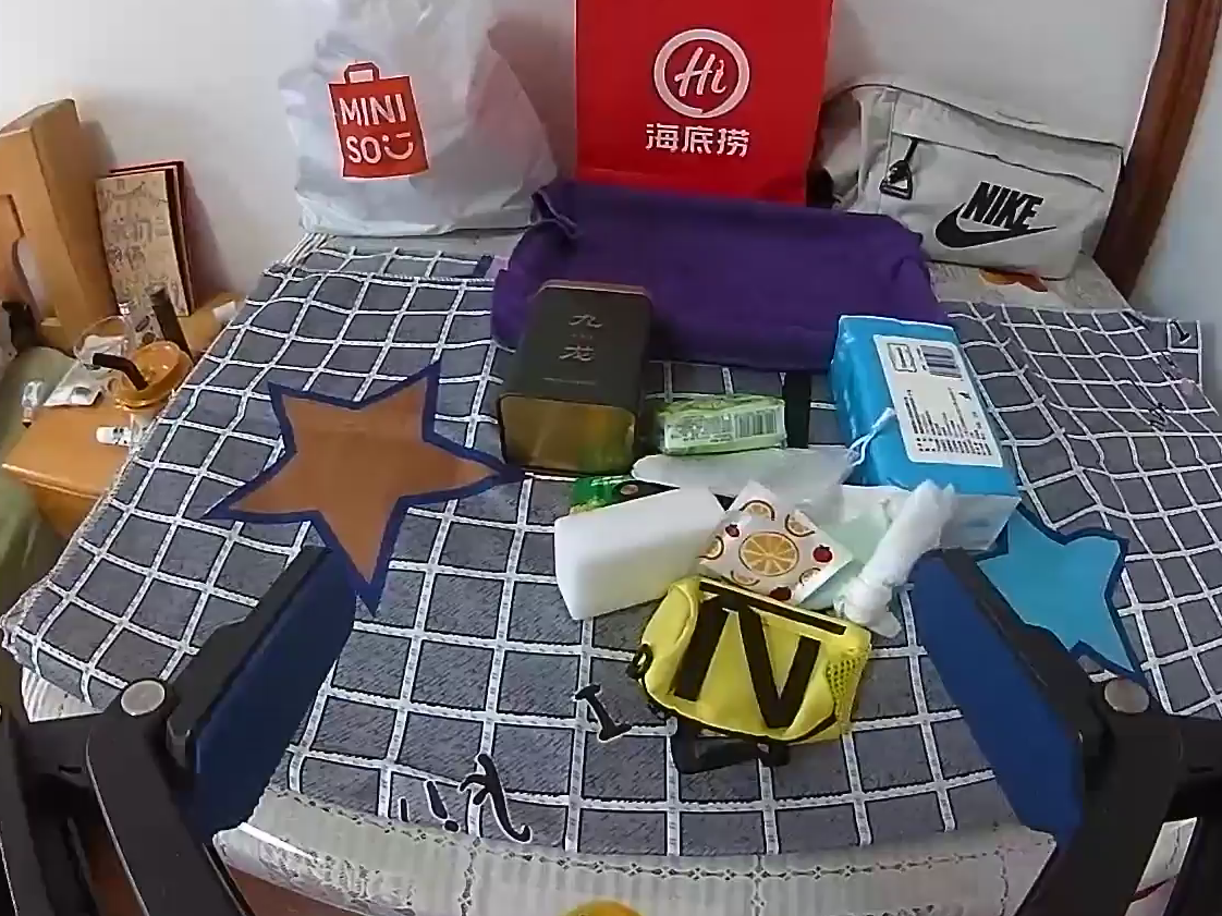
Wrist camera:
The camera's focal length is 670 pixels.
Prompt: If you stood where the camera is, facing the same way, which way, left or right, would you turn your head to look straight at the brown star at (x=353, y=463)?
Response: left

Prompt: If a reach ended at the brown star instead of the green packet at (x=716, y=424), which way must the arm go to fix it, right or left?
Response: right

